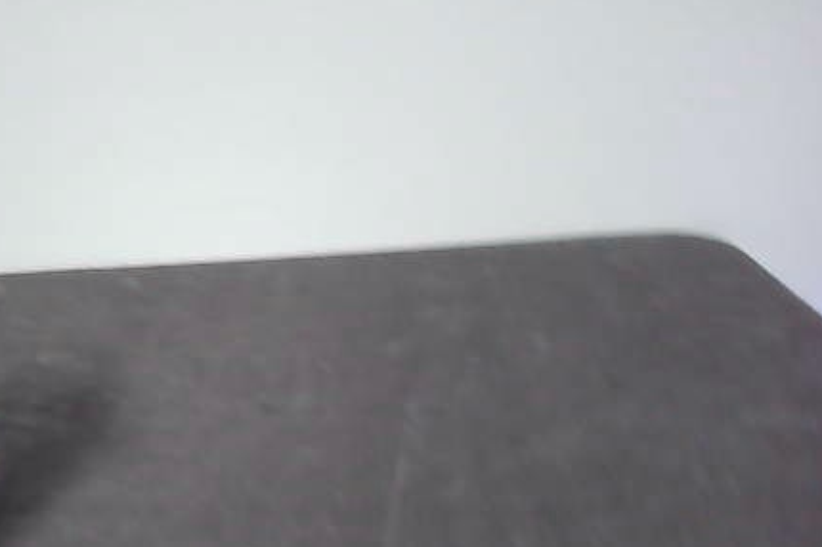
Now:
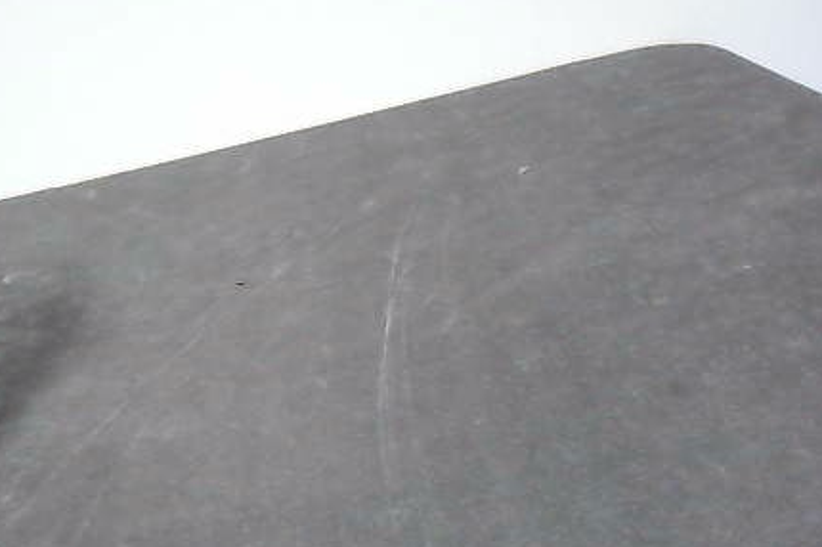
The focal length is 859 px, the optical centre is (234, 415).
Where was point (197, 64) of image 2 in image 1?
[250, 181]
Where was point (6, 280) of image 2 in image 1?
[41, 360]
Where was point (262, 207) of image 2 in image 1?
[292, 331]
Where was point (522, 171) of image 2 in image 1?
[540, 343]
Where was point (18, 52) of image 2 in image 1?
[84, 144]
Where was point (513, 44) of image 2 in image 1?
[544, 211]
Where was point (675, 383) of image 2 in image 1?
out of view
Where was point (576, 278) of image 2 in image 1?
[577, 467]
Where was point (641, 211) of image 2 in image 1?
[644, 407]
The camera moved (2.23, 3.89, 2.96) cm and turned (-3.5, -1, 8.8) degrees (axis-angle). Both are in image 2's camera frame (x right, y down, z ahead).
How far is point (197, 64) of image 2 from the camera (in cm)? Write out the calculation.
In image 1: (250, 181)
Lens distortion: small
With the camera's turn undone = (250, 181) rotated by (3.5, 1, -8.8) degrees = (225, 123)
Parallax in y = 123 - 64 = 59 px
Pixels from centre = 123 - 415 = -292 px
Depth = (focal length × move down - pixels from centre × move ahead) / parallax = (859 × 3.89 - (-292) × 2.96) / 59 = (3341.51 - (-864.32)) / 59 = 4205.83 / 59 = 71.3 cm
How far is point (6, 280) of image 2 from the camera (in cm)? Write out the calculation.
In image 1: (41, 360)
Lens distortion: small
With the camera's turn undone = (41, 360) rotated by (3.5, 1, -8.8) degrees = (46, 337)
Parallax in y = 337 - 280 = 57 px
Pixels from centre = 337 - 415 = -78 px
Depth = (focal length × move down - pixels from centre × move ahead) / parallax = (859 × 3.89 - (-78) × 2.96) / 57 = (3341.51 - (-230.88)) / 57 = 3572.39 / 57 = 62.7 cm
